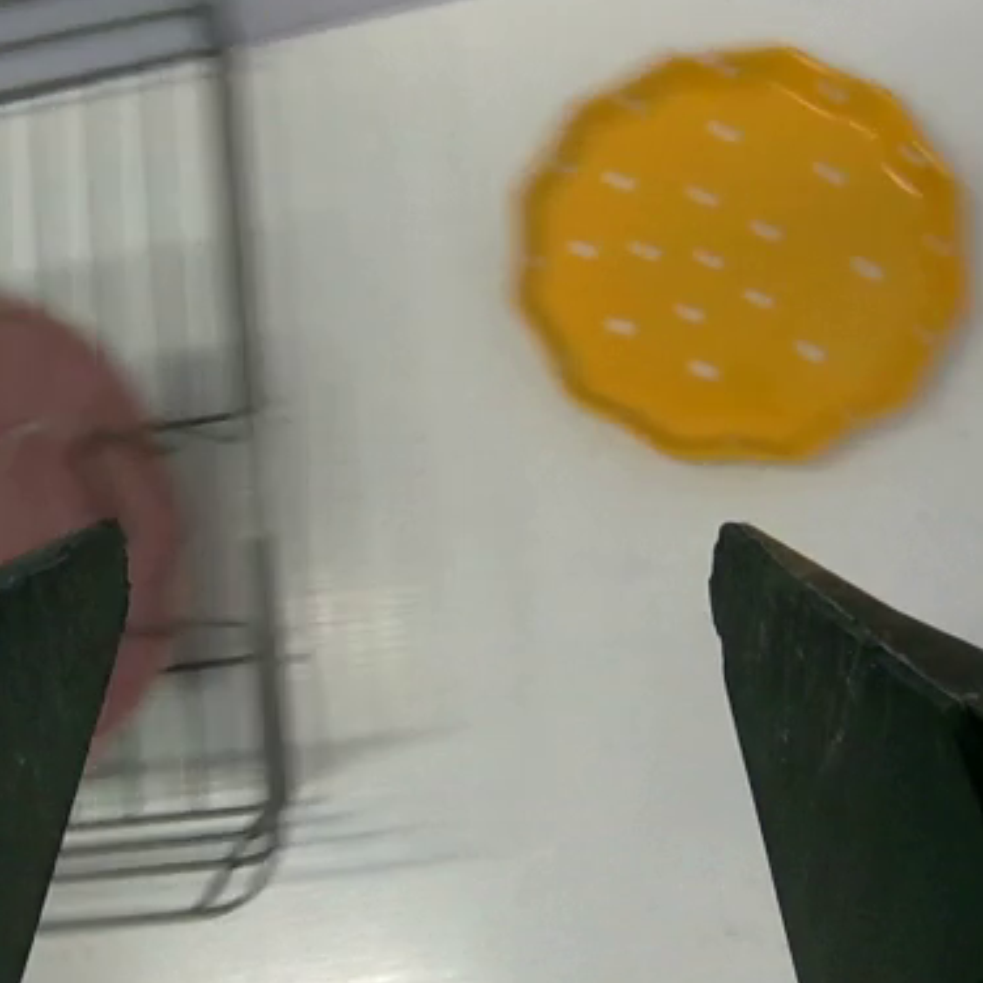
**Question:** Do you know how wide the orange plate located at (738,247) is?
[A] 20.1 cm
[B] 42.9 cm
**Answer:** A

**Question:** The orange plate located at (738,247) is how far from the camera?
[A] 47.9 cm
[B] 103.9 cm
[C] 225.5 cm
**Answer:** A

